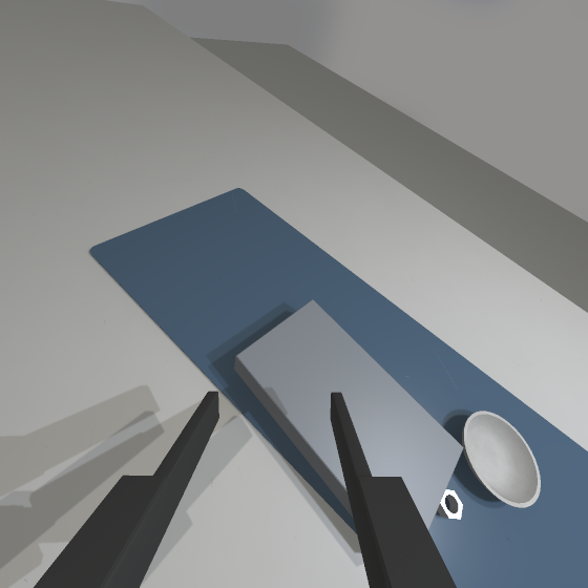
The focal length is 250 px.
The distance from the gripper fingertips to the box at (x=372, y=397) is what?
10.2 cm
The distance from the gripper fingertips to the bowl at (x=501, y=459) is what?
25.7 cm
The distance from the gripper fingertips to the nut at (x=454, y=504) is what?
19.7 cm
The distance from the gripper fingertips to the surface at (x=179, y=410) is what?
10.5 cm
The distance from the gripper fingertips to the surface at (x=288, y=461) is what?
8.3 cm
